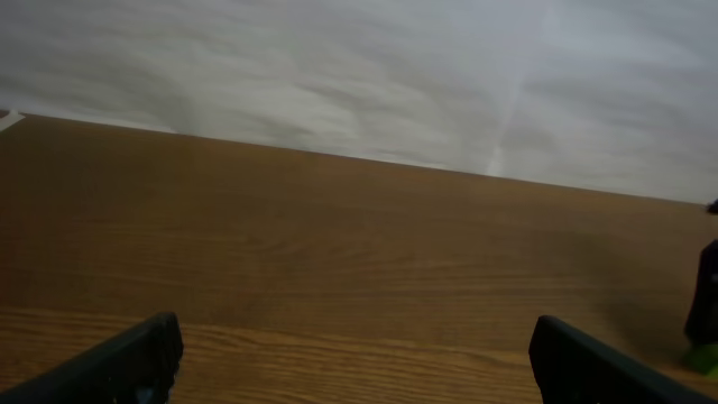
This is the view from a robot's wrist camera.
Input: What's the camera depth reading for pixel (592, 346) in cm? A rough figure will do.
Output: about 7 cm
Input: Checking: how far is pixel (183, 299) from my camera right now in cm? A rough figure will do.
Output: about 32 cm
Input: Estimate depth: pixel (512, 70). Measure in cm. A rough figure will do.
Output: about 57 cm
Input: What's the depth of pixel (63, 246) in this frame in cm? A rough figure will do.
Output: about 36 cm
Input: Is pixel (144, 267) nearer than 20 cm to the camera or not? Answer yes or no.
Output: no
Input: I'm wondering how far pixel (512, 70) is from pixel (592, 346). Measure in cm. A rough figure will do.
Output: about 59 cm
